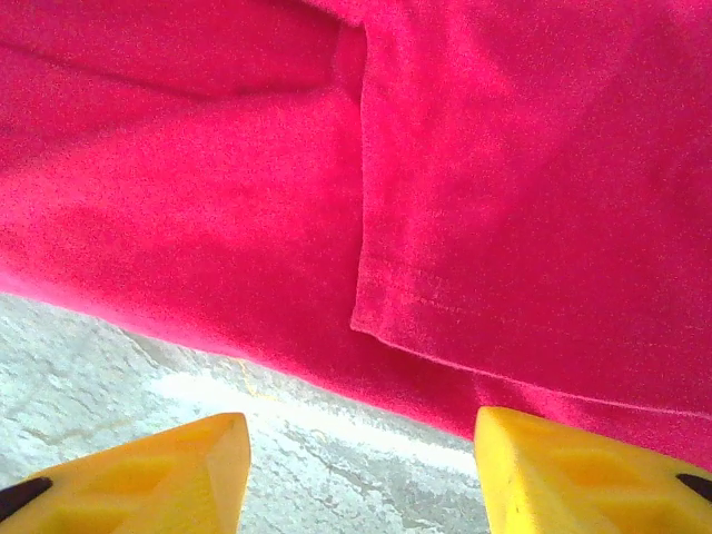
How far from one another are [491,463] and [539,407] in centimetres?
7.5

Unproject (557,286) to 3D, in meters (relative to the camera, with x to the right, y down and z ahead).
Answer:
(0.066, 0.006, 0.143)

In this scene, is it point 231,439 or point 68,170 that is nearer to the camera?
point 231,439

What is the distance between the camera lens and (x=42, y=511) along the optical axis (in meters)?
0.06

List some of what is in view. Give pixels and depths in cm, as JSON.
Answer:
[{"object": "red hem", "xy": [365, 316], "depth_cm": 14.7}]

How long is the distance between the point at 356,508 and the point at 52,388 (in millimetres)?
130

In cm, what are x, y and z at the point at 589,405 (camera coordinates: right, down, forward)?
(7.6, 4.6, 14.2)

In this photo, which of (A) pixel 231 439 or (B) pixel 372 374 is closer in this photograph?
(A) pixel 231 439

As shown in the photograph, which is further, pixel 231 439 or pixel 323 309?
pixel 323 309

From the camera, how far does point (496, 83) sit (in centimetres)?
14.3

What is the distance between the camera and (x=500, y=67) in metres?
0.14

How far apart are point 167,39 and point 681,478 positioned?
190mm

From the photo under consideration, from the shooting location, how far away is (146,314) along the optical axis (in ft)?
0.50

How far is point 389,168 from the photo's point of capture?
149 mm

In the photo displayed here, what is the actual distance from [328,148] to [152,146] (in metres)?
0.06

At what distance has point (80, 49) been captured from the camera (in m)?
0.16

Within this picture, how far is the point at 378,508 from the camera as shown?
0.16 m

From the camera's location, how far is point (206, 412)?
16.7cm
